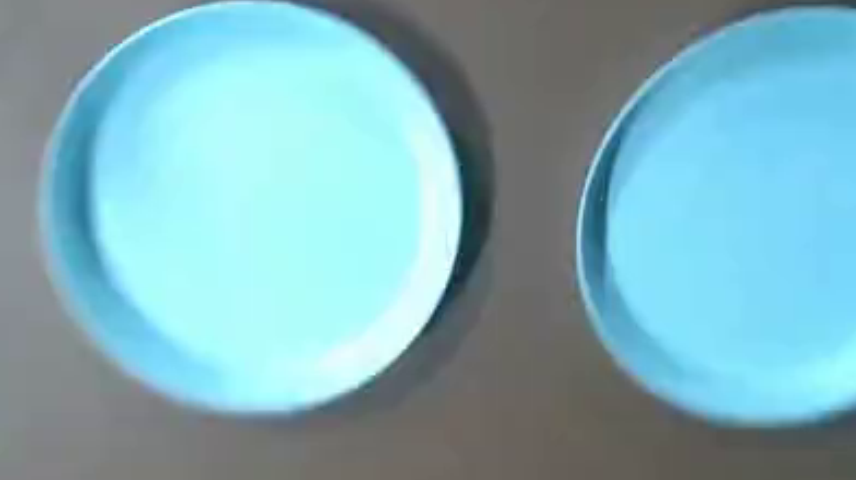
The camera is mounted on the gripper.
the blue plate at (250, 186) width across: 7.4 inches
